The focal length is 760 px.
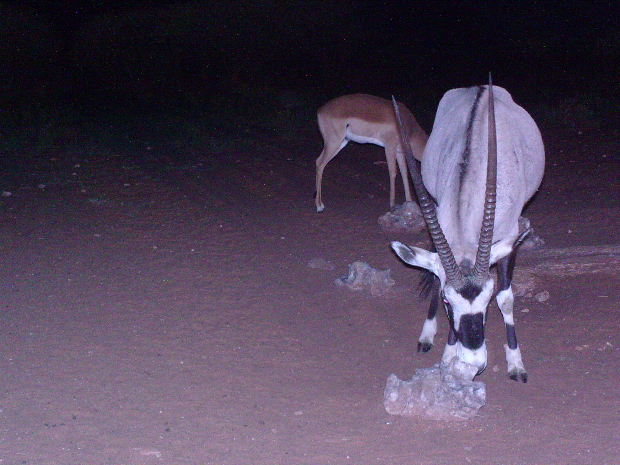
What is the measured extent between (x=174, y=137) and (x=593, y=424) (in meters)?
9.10

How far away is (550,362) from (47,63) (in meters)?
17.7

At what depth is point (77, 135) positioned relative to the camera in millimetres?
11909

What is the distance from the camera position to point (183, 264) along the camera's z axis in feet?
23.1

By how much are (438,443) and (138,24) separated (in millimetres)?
21213

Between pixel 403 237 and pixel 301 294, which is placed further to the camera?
pixel 403 237

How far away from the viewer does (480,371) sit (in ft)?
14.8

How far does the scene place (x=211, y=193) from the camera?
9393mm

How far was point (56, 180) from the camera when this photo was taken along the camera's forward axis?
9500 mm

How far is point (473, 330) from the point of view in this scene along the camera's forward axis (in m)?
4.53

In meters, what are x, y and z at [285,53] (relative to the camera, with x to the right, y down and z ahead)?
(-0.66, -4.87, 21.16)

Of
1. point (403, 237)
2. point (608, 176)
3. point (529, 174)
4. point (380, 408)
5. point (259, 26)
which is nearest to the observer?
point (380, 408)

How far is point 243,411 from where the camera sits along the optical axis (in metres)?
4.58

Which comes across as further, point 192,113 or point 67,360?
point 192,113

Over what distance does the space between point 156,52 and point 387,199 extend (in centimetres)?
1330

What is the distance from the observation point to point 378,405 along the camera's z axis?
15.3 feet

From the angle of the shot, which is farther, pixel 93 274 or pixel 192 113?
pixel 192 113

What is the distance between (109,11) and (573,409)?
73.1 feet

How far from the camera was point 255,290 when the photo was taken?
6490mm

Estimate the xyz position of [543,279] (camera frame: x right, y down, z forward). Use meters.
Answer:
(2.04, 0.41, 6.56)

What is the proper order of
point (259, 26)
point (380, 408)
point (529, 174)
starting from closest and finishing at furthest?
point (380, 408) < point (529, 174) < point (259, 26)

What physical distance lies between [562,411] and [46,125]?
1013 cm

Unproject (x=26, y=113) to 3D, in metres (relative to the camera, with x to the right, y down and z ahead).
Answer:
(-4.82, -2.01, 13.47)
